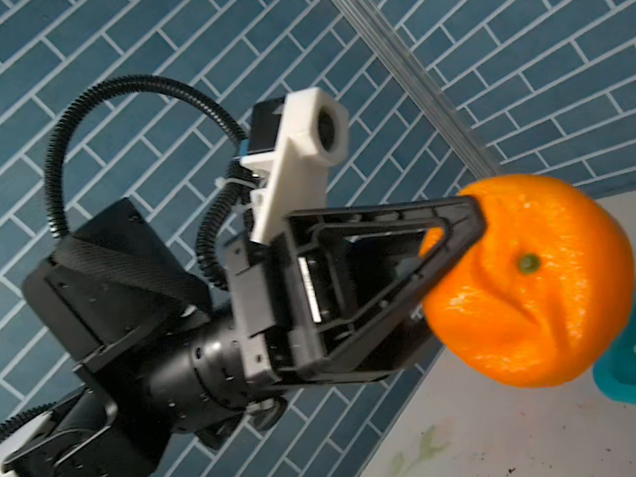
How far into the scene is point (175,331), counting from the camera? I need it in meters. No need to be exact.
0.25

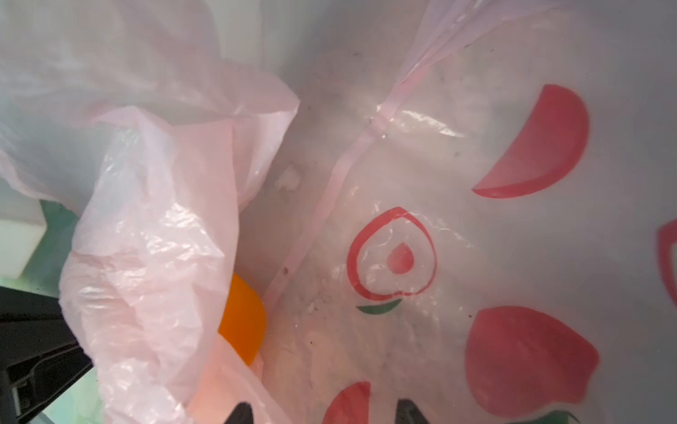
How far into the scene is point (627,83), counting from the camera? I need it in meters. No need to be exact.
0.16

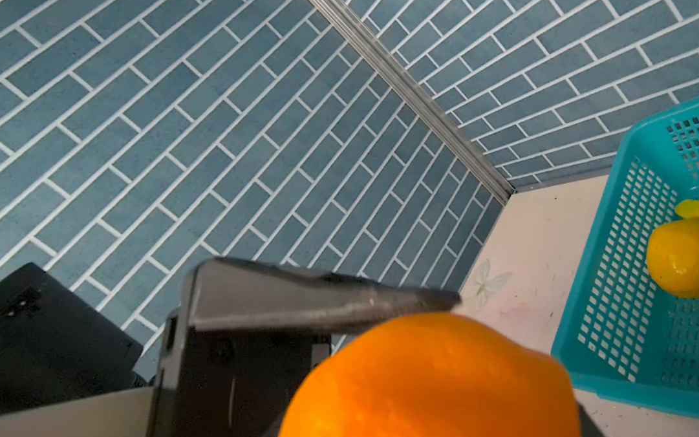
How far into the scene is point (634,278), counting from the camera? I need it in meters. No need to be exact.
0.46

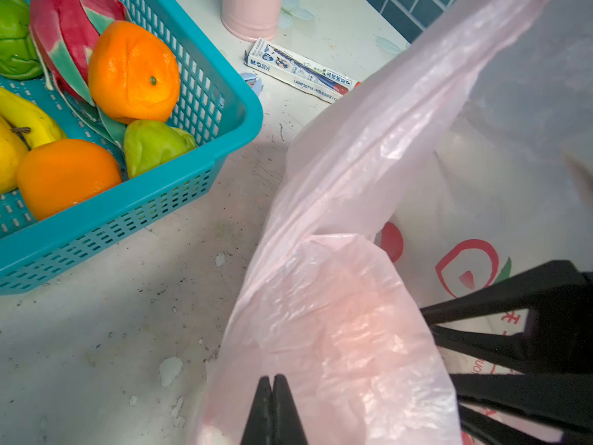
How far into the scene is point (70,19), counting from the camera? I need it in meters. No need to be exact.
0.21

